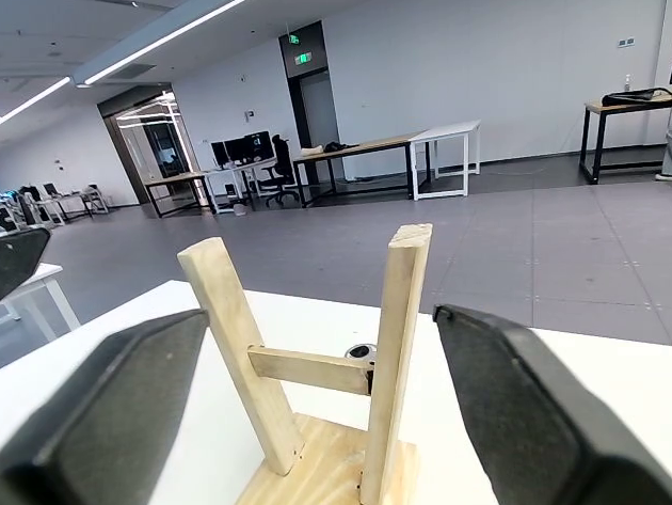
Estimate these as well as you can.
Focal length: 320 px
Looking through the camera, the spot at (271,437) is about 0.215 m away.
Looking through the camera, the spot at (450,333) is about 0.091 m away.
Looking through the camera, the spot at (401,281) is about 0.144 m away.
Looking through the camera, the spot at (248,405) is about 0.210 m away.
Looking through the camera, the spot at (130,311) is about 0.657 m away.
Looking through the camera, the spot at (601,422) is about 0.049 m away.
